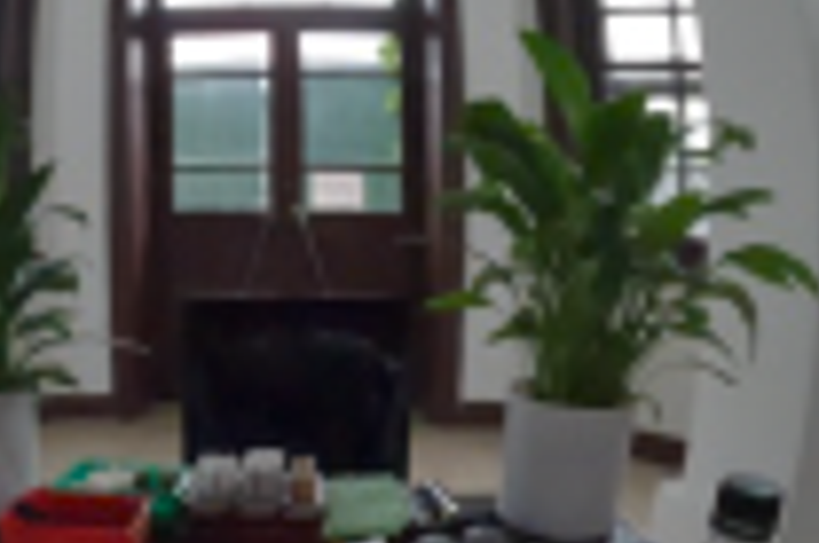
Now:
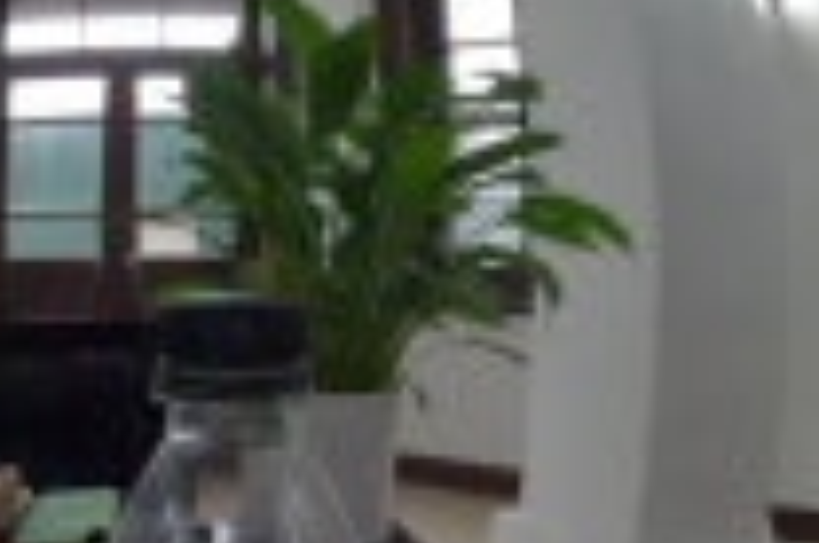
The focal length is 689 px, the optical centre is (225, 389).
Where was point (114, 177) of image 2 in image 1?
[281, 130]
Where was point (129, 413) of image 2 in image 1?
[367, 389]
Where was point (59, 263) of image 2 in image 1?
[228, 215]
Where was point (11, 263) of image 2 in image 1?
[180, 215]
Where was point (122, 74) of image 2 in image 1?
[285, 29]
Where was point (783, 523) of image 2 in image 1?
out of view
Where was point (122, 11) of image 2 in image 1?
out of view
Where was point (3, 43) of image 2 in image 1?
out of view
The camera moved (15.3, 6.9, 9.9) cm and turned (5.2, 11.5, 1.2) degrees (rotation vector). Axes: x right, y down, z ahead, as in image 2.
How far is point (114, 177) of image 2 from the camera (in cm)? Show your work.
In image 1: (281, 130)
Lens distortion: too large to triangulate
Depth by eye ≈ 357.8 cm
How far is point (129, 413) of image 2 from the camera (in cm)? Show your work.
In image 1: (367, 389)
Lens distortion: small
With the camera's turn undone = (367, 389) rotated by (-5.2, -11.5, -1.2) degrees = (228, 450)
Shift in x = 228 - 129 = 99 px
Pixels from centre = 228 - 225 = 3 px
Depth = (focal length · move right - pixels from centre · move ahead) / shift = (689 · 15.3 - 3 · 9.9) / 99 = (10541.7 - 29.7) / 99 = 10512 / 99 = 106.2 cm
